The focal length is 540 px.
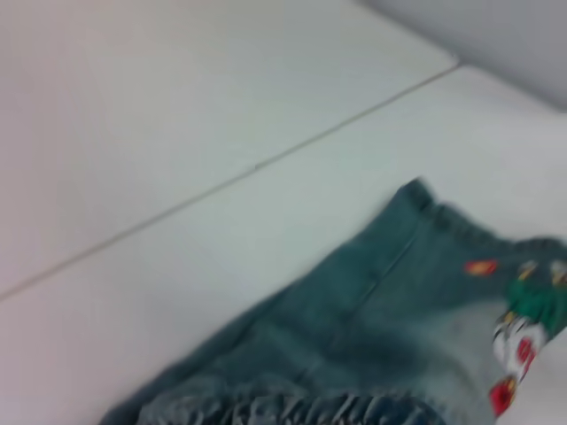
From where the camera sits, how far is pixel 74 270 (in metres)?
0.416

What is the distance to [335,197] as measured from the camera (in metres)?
0.554

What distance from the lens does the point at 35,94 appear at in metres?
0.577

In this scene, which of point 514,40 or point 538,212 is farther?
point 514,40

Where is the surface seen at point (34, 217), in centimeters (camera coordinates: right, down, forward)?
(-19.9, 0.2, 44.8)

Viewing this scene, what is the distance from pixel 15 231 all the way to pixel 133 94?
0.242m

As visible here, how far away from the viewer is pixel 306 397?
1.171 ft

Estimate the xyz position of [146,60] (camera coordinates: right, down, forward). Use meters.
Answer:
(-0.164, -0.194, 0.680)

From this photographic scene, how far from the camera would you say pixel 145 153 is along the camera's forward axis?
541mm

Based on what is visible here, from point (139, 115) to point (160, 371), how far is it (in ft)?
1.035

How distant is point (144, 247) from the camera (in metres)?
0.448

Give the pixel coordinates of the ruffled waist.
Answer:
[293, 413]

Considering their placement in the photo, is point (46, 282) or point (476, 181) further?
point (476, 181)

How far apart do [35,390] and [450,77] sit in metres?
0.720

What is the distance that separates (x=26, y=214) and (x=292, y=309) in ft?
0.764

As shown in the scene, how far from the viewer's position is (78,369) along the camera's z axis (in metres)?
0.357

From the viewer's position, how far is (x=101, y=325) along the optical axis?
0.385 m

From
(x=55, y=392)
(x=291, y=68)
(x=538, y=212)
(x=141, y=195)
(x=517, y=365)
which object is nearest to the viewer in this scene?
(x=55, y=392)
